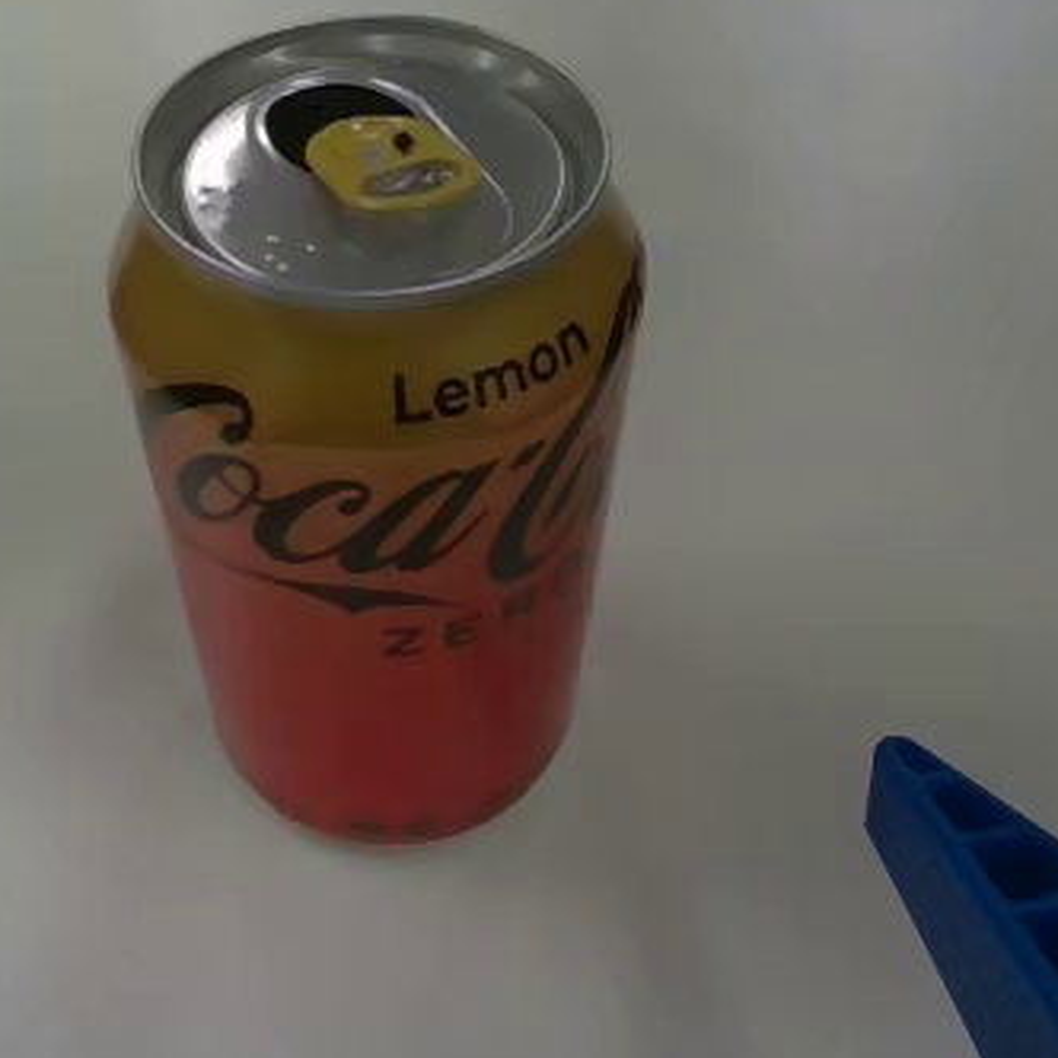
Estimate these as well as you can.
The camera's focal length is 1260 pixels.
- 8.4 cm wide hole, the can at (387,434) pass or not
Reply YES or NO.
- YES
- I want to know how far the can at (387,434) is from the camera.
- 13.5 cm, roughly.
